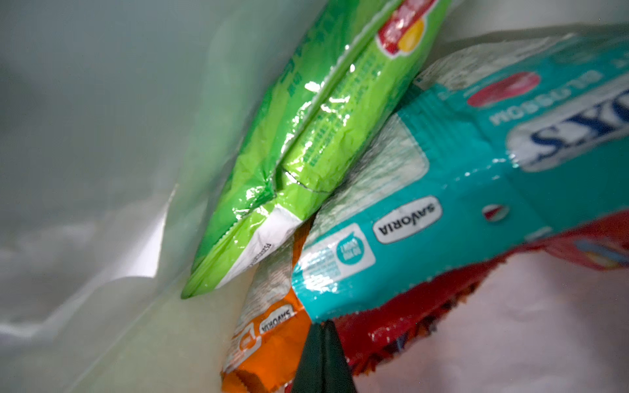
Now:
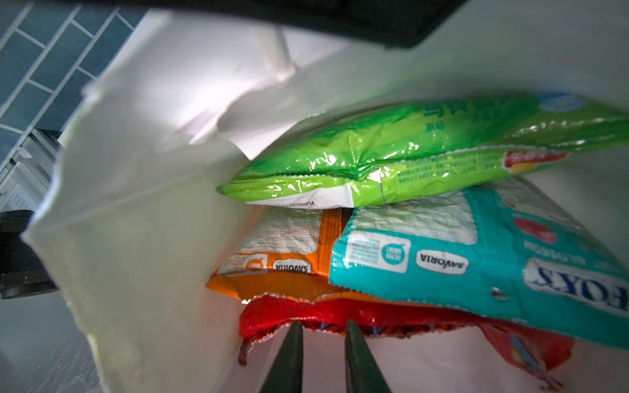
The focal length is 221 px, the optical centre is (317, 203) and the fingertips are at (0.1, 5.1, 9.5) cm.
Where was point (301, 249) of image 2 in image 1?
[279, 295]
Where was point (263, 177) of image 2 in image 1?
[204, 258]
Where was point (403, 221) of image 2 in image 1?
[344, 204]
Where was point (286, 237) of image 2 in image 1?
[265, 291]
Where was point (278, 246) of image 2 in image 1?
[261, 306]
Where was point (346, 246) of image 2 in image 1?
[302, 275]
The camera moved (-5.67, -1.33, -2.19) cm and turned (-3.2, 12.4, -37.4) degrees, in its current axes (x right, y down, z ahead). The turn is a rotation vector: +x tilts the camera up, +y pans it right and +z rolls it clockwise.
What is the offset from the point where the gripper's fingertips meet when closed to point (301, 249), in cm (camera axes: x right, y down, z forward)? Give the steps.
In image 1: (279, 295)
Lens distortion: small
Corrected for the turn = (279, 295) rotated by (3.2, -12.4, 37.4) degrees = (182, 229)
Parallax in x = 182 − 301 = -119 px
Pixels from centre = 182 − 317 = -135 px
Depth = (focal length × move right − pixels from centre × move ahead) / parallax = (221 × (-5.67) − (-135) × (-2.19)) / (-119) = (-1253.07 − 295.65) / (-119) = -1548.72 / (-119) = 13.0 cm
Right of the camera ≈ -0.9 cm
Down from the camera ≈ 2.5 cm
From the fingertips = (right, down, depth) − fingertips = (-0.9, 2.5, 13.0) − (0.1, 5.1, 9.5) = (-1.0, -2.6, 3.5) cm
Is that point where the fingertips would close? no
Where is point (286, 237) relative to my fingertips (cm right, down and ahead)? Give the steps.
In image 1: (265, 291)
Lens distortion: small
Corrected for the turn = (265, 291) rotated by (3.2, -12.4, 37.4) degrees = (171, 217)
Parallax in x = 171 − 286 = -115 px
Pixels from centre = 171 − 317 = -146 px
Depth = (focal length × move right − pixels from centre × move ahead) / parallax = (221 × (-5.67) − (-146) × (-2.19)) / (-115) = (-1253.07 − 319.74) / (-115) = -1572.81 / (-115) = 13.7 cm
Right of the camera ≈ -1.9 cm
Down from the camera ≈ 1.9 cm
From the fingertips = (right, down, depth) − fingertips = (-1.9, 1.9, 13.7) − (0.1, 5.1, 9.5) = (-2.0, -3.2, 4.2) cm
Is that point where the fingertips would close? no
